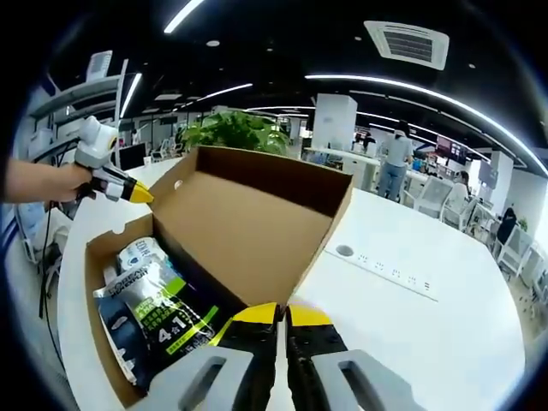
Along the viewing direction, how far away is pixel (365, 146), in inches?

That's 183.3 in.

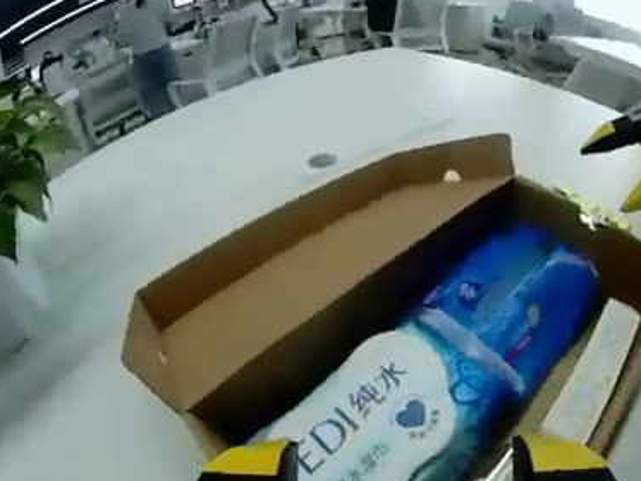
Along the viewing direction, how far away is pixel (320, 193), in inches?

That's 14.2 in.

